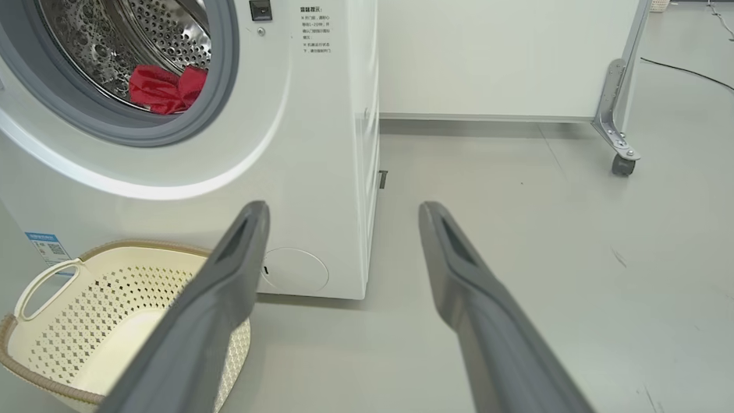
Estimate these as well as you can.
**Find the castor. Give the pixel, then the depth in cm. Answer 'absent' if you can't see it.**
x=623, y=166, 94 cm

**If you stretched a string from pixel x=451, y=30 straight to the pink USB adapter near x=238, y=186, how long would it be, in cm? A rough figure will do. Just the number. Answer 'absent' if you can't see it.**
absent

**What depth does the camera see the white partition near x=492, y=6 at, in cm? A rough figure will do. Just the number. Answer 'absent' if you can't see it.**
91

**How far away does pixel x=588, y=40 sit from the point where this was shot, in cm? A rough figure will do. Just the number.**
94

